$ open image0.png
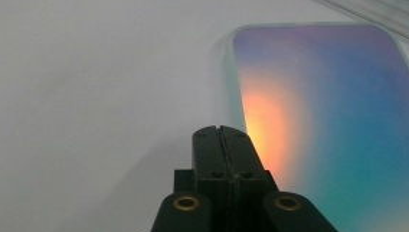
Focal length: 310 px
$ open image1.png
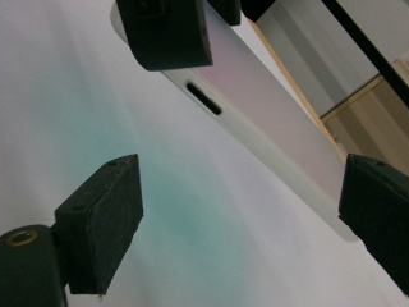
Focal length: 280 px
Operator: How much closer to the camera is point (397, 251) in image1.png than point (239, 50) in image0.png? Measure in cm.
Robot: 7.0 centimetres
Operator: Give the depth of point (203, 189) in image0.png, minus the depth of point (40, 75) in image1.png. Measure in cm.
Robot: -11.5 centimetres
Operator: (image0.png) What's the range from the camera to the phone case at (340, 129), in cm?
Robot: about 12.1 centimetres
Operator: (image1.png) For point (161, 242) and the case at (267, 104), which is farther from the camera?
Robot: point (161, 242)
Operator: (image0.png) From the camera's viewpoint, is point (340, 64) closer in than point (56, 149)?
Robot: no
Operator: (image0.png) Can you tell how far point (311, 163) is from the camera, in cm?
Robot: about 10.8 centimetres
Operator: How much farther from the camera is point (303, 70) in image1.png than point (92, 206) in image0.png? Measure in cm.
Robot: 135.6 centimetres
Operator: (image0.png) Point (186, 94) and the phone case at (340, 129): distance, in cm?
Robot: about 6.1 centimetres
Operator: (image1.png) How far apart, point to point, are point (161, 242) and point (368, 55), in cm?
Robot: about 111.1 centimetres
